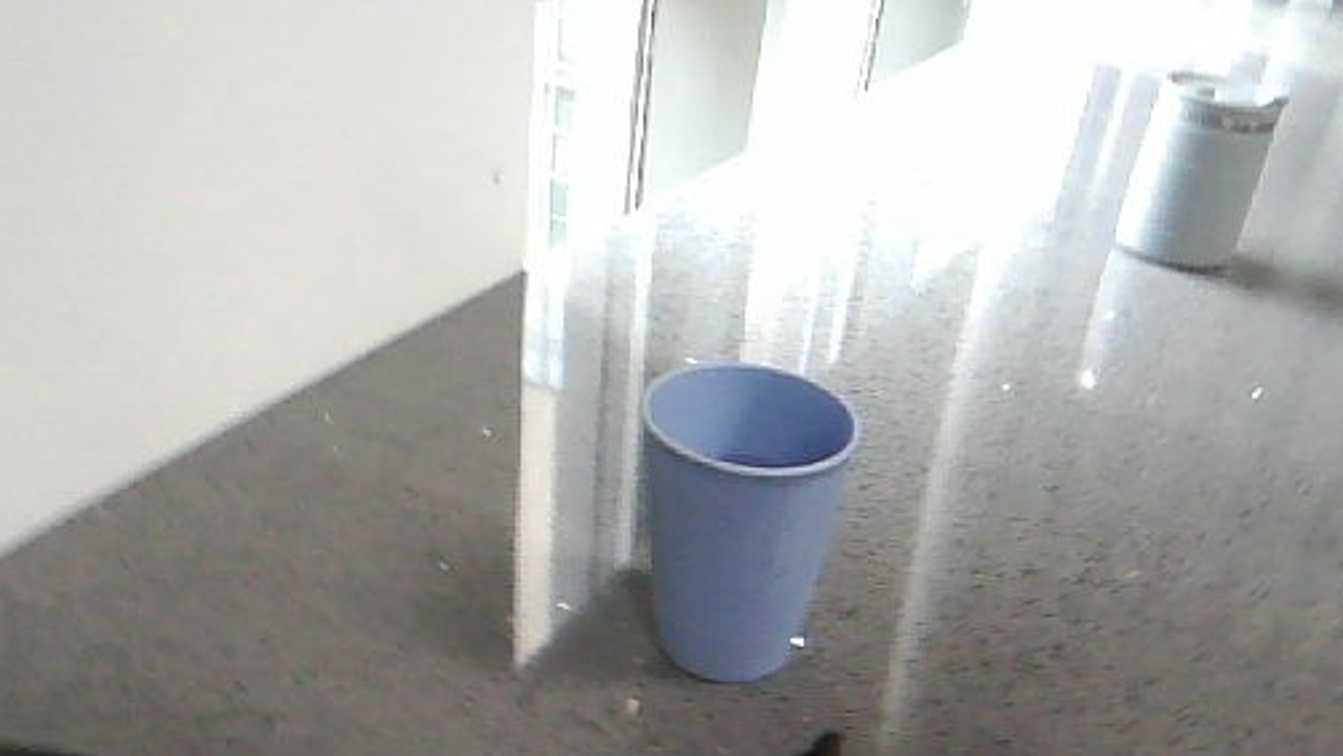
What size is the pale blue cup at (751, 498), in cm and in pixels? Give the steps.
Physical size ≈ 12.5 cm
Edges: (751, 364), (751, 679)
Apparent size = 679 - 364 = 315 px
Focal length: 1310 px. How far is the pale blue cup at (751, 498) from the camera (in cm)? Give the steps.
Distance from the camera = focal length * physical size / apparent size = 1310 * 12.5 / 315 = 52.0 cm
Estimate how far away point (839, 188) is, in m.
1.057
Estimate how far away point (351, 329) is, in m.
0.694
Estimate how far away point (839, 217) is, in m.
0.997
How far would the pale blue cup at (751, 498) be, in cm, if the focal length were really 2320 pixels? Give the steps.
Distance from the camera = focal length * physical size / apparent size = 2320 * 12.5 / 315 = 92.1 cm
